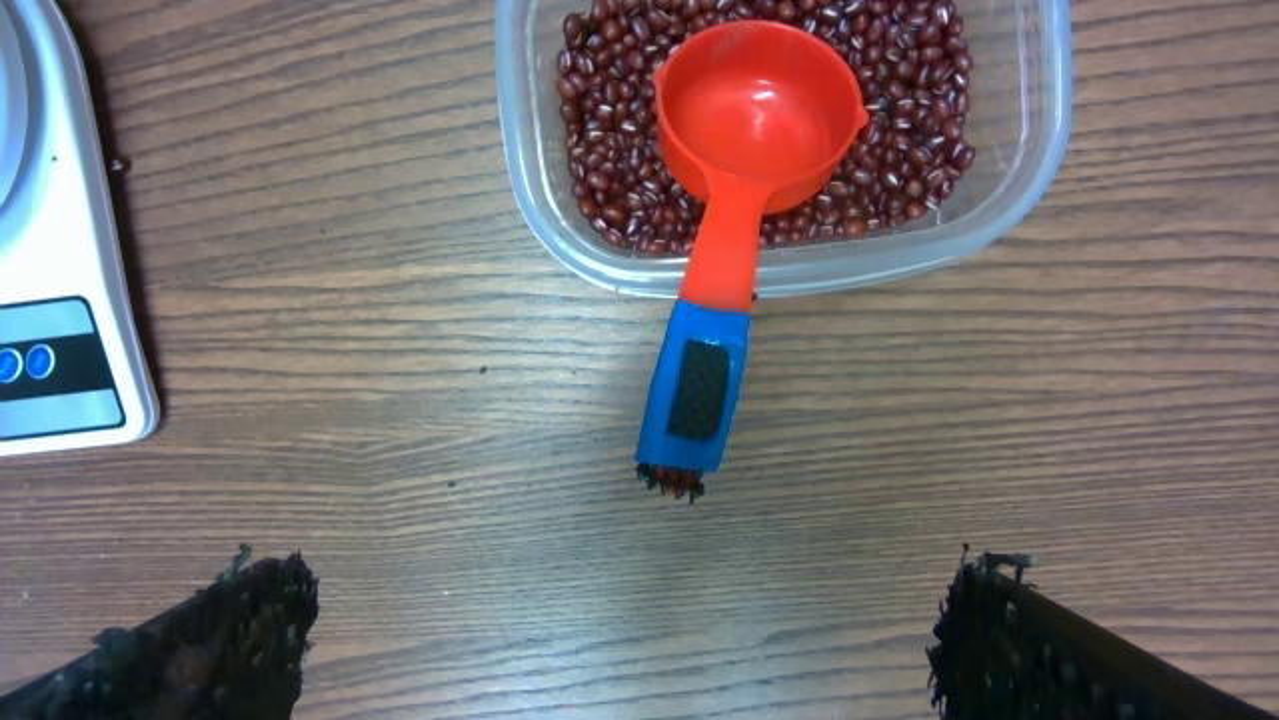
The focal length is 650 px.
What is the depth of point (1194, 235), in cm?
24.8
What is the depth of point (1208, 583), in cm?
26.0
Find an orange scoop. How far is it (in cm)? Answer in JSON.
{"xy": [762, 111], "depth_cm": 22.6}
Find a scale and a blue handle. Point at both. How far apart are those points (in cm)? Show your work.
Scale: at (76, 391), depth ≈ 26.4 cm
Blue handle: at (716, 329), depth ≈ 17.7 cm
Gap across the image ≈ 25.2 cm
Depth gap = 26.4 - 17.7 = 8.7 cm
Distance = √(gap across the image² + depth gap²) = √(25.2² + 8.7²) = 26.7 cm
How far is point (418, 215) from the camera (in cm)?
26.6
